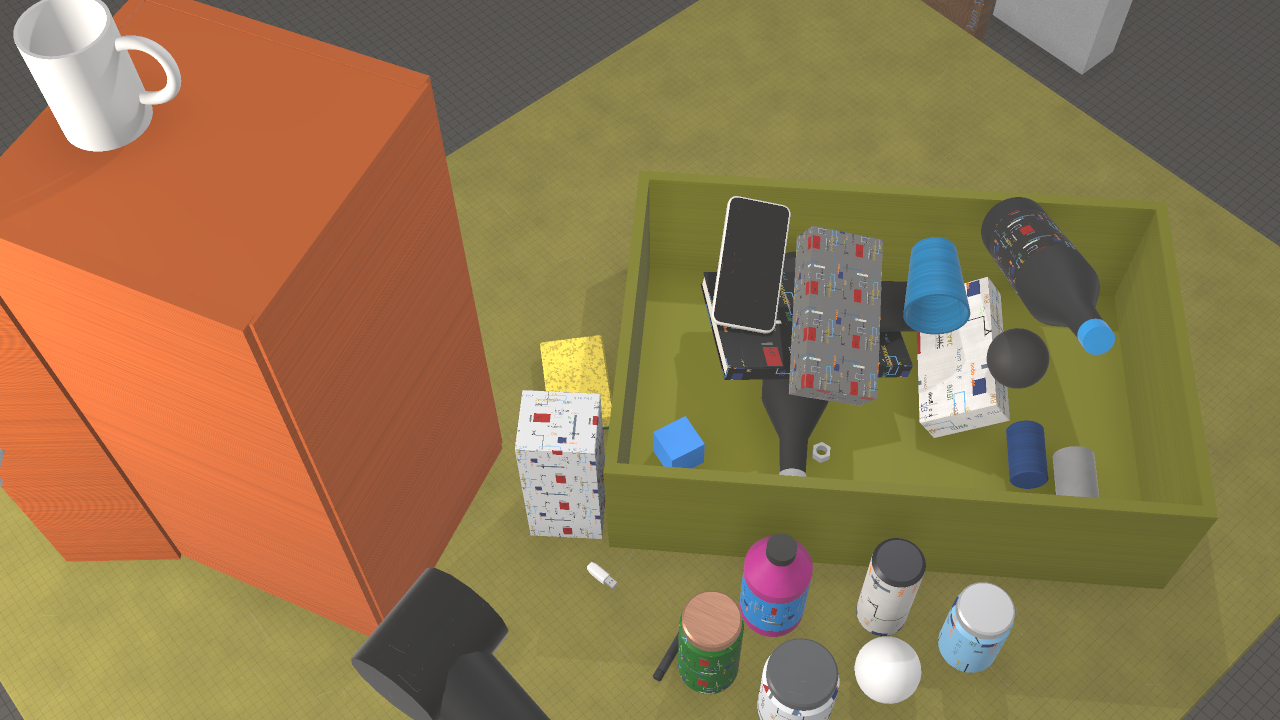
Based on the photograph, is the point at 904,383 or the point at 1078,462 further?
the point at 904,383

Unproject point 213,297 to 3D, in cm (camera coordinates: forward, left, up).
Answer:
(94.1, 30.1, 4.4)

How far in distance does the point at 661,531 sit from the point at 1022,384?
424 mm

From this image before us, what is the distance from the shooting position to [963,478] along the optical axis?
1.508 m

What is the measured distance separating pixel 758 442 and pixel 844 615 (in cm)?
22.7

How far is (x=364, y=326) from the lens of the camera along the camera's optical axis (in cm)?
109.3

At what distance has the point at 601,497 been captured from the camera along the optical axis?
1436 mm

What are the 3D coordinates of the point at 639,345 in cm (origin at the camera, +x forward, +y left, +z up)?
(157.0, 0.1, 1.7)

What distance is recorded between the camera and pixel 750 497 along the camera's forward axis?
4.407ft

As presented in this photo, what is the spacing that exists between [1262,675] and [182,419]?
198.0 centimetres

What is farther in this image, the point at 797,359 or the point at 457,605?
the point at 797,359

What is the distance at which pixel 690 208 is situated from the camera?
5.172 feet

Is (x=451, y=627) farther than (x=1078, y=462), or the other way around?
(x=1078, y=462)

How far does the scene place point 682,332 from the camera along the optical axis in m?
1.623

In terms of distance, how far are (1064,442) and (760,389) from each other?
354 mm

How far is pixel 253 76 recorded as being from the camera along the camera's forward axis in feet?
3.481

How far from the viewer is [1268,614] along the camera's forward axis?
55.75 inches
